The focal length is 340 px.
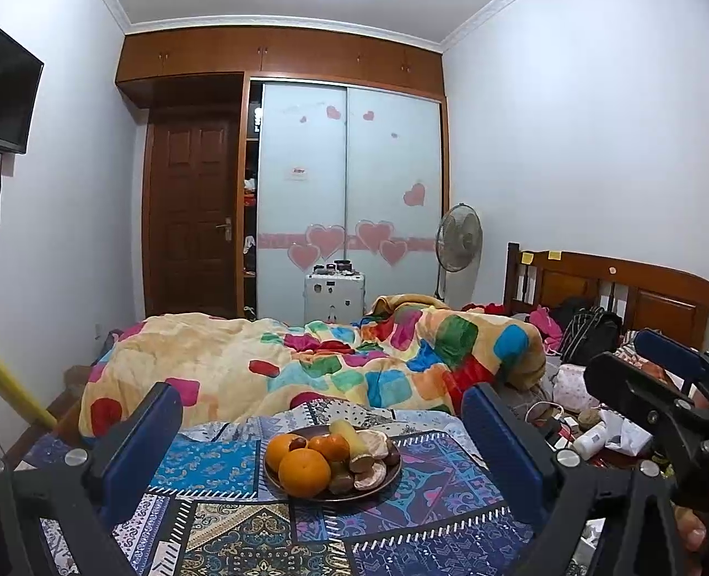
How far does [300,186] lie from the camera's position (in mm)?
2251

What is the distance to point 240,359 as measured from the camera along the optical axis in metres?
0.871

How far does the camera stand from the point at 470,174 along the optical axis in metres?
2.219

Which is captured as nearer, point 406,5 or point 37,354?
point 37,354

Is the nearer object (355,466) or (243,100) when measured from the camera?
(355,466)

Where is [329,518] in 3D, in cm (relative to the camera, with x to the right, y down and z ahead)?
(-2.3, 27.7, 33.8)

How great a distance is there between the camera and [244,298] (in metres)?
2.229

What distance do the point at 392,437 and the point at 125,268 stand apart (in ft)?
8.843

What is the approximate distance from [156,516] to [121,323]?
2.509m

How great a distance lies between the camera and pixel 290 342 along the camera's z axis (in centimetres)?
117.8

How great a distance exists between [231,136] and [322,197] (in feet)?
3.572

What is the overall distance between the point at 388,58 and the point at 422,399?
98.94 inches

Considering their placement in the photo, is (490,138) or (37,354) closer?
(37,354)

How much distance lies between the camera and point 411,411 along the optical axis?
0.758 m

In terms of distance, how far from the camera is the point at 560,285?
1.459 meters

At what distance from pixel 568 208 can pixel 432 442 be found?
1445 millimetres

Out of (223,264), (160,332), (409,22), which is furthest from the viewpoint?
(223,264)

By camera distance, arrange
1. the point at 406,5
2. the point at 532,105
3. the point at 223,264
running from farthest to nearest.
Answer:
1. the point at 223,264
2. the point at 406,5
3. the point at 532,105

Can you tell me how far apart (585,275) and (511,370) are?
82.5cm

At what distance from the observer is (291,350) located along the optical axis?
3.564 feet

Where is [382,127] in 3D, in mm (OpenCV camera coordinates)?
(230, -1192, 2320)

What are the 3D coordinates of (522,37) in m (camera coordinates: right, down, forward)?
(1.047, -1.476, 1.423)

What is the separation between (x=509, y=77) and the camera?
64.55 inches
